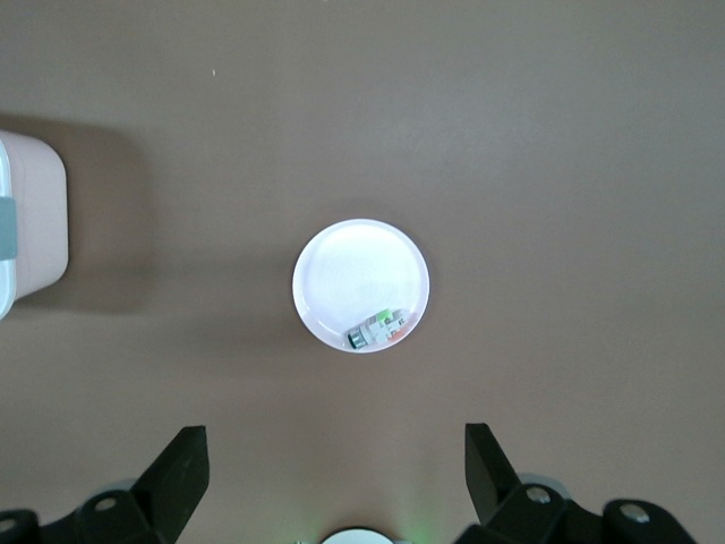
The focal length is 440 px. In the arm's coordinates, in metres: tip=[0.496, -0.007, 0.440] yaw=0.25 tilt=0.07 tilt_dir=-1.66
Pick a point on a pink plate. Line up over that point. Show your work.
Pink plate: pixel (351, 266)
Spot straight below the gripper: (360, 259)
Gap right in the image ≈ -0.013 m
Gap up in the image ≈ -0.010 m
Image right, in the arm's axes = (cos(yaw), sin(yaw)) = (cos(0.25), sin(0.25)) = (0.969, 0.247)
Image up, in the arm's axes = (-sin(yaw), cos(yaw)) = (-0.247, 0.969)
Move = gap right × image right + gap up × image up = -0.013 × (0.969, 0.247) + (-0.010) × (-0.247, 0.969) = (-0.010, -0.013) m
Target = tip + move = (0.496, -0.007) + (-0.010, -0.013) = (0.486, -0.020) m
Length of the move = √((-0.010)² + (-0.013)²) = 0.016 m
Lined up to begin with (within 0.02 m)? 0.016 < 0.02, so yes
